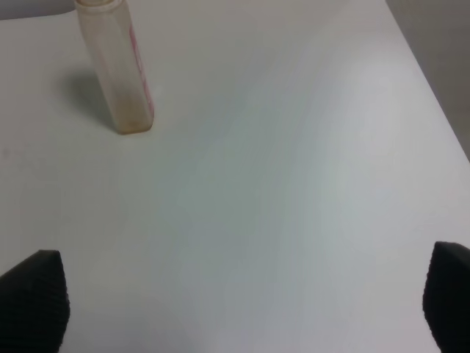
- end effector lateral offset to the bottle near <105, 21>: left by 0.11 m
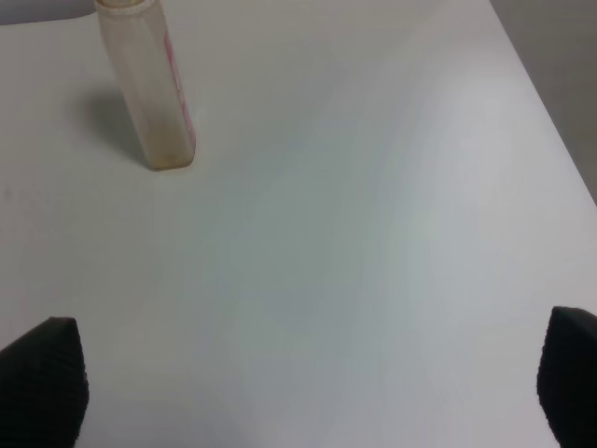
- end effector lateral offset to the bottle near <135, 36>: left by 0.11 m
